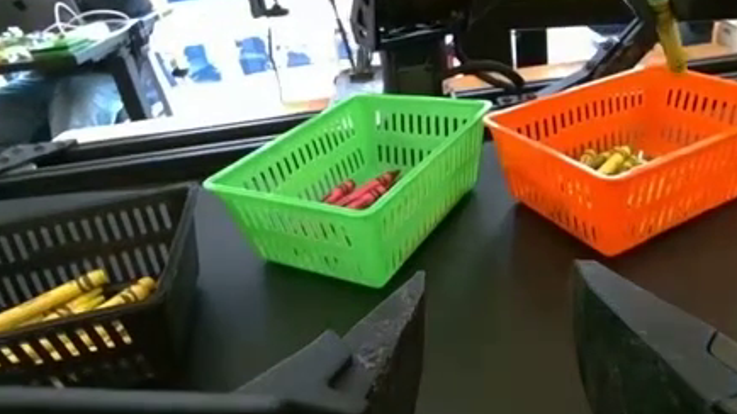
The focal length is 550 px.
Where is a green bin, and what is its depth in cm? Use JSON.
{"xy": [408, 134], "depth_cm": 39.5}
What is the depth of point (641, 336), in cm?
7.4
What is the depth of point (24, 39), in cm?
155.9
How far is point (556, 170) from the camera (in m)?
0.29
